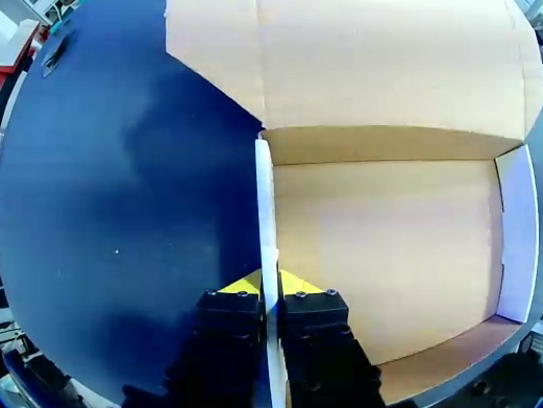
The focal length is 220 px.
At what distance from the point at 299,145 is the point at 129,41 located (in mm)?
216

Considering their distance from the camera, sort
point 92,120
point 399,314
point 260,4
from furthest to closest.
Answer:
point 92,120, point 399,314, point 260,4

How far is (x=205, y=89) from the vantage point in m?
0.13

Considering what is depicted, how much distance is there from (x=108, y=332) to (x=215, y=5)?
0.22m

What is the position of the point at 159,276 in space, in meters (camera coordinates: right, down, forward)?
(-0.069, 0.046, 0.120)

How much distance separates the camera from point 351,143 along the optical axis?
3.76 inches

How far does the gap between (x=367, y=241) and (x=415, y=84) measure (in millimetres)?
83

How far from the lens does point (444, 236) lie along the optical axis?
10.6cm

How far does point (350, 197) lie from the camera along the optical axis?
0.11m

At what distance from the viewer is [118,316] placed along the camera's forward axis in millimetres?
120

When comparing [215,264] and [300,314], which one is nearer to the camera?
[300,314]

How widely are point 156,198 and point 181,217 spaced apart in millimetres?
22

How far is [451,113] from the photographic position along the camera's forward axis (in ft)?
0.24

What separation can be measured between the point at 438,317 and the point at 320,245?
103 millimetres

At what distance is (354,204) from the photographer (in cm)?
11.3

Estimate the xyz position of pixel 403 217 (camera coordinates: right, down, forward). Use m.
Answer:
(0.075, 0.009, 0.109)

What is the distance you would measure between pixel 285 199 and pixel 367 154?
5.1 cm

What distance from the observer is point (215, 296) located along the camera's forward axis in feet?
0.27

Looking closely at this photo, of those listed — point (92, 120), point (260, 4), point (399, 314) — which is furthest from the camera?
point (92, 120)

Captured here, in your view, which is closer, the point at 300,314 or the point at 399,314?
the point at 300,314

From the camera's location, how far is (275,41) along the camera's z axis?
0.215ft

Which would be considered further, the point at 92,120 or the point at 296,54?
the point at 92,120

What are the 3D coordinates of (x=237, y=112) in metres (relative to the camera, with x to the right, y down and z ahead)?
(-0.021, -0.056, 0.125)
